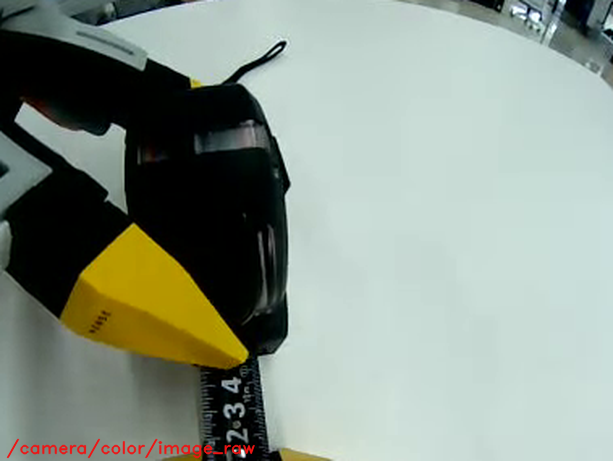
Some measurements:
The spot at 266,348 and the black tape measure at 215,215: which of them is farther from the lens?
That would be the spot at 266,348.
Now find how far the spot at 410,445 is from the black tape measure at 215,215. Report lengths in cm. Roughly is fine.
roughly 12 centimetres
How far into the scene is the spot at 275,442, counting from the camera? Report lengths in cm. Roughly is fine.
Roughly 11 centimetres from the viewpoint.
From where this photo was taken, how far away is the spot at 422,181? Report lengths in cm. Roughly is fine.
The depth is 20 centimetres.
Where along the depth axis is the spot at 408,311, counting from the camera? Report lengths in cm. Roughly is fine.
Its depth is about 15 centimetres.
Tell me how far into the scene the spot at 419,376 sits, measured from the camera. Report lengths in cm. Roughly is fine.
14 centimetres or so.
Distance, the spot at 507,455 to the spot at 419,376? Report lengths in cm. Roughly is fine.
Just about 7 centimetres.
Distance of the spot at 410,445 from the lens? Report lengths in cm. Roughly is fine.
Looks like 12 centimetres.
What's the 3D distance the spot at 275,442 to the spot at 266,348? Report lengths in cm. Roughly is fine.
About 4 centimetres, straight-line.
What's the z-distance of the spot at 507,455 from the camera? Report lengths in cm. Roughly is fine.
That's 12 centimetres.
